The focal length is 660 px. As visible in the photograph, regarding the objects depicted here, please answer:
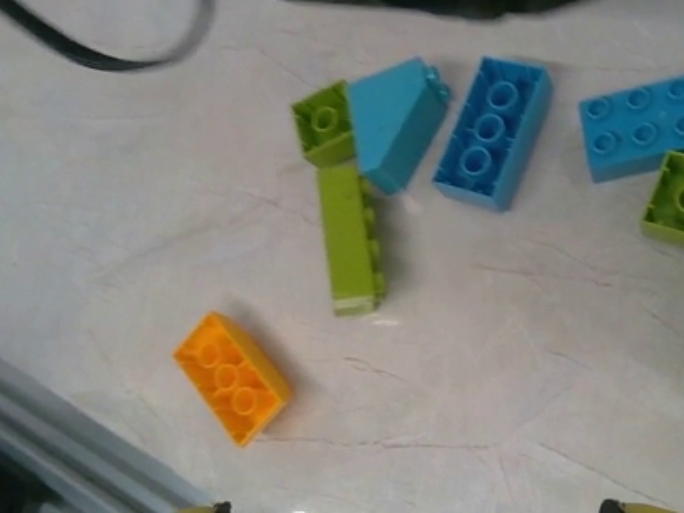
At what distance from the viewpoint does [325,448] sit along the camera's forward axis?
309 millimetres

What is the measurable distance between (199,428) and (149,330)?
0.221 feet

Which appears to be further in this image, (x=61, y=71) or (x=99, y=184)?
(x=61, y=71)

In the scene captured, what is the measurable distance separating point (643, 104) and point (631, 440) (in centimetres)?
13.6

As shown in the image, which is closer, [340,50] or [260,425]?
[260,425]

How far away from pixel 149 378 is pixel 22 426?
0.10 metres

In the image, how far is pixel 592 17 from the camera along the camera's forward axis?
0.995 feet

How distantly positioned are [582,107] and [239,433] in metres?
0.21

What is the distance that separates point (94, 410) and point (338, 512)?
0.16 metres

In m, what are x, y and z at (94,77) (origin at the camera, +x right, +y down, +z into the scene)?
(-0.162, -0.118, 0.456)

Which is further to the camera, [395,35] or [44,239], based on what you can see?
[44,239]

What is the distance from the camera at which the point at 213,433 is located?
341 millimetres

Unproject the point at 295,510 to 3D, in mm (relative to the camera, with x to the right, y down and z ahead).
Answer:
(-22, 120, 308)

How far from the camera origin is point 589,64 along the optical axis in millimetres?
298

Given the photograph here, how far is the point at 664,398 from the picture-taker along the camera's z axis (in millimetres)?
247

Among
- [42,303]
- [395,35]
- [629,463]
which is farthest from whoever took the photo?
[42,303]

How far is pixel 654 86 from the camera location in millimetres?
262

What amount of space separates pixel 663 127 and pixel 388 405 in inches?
6.60

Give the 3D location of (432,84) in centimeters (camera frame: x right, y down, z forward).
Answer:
(4.2, -7.9, 30.6)

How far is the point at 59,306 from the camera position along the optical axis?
0.42 metres

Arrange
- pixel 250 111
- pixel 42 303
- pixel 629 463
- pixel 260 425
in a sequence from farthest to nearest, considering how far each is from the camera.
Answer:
pixel 42 303 → pixel 250 111 → pixel 260 425 → pixel 629 463

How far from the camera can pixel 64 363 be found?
40.1 cm

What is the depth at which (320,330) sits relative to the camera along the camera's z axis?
1.073 feet
